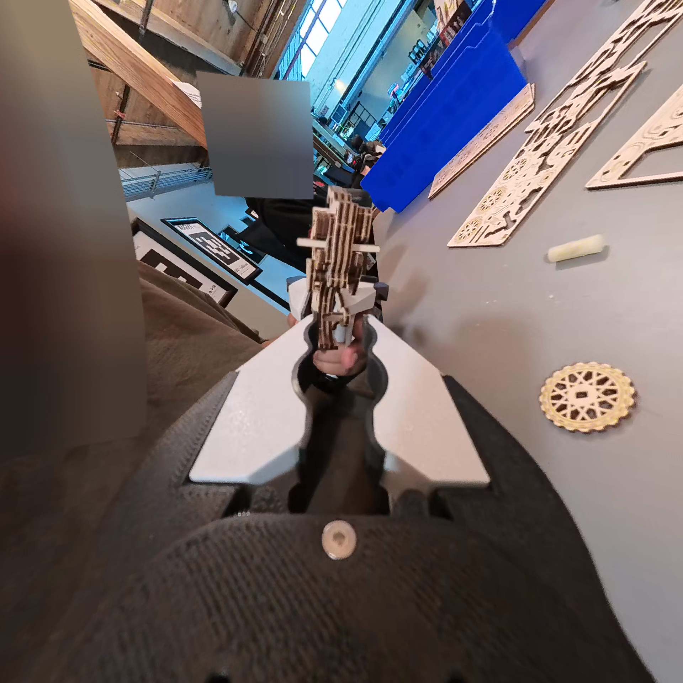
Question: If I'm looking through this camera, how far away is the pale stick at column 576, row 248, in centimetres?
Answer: 16.8 cm from the camera.

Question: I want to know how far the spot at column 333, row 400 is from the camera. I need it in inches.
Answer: It's 12.1 in away.

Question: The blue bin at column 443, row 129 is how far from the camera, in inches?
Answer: 18.5 in, roughly.

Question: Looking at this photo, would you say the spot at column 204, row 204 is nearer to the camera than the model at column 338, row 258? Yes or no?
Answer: No

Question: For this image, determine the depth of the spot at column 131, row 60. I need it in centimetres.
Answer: Roughly 154.7 cm.

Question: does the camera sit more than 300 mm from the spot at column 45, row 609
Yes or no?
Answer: No

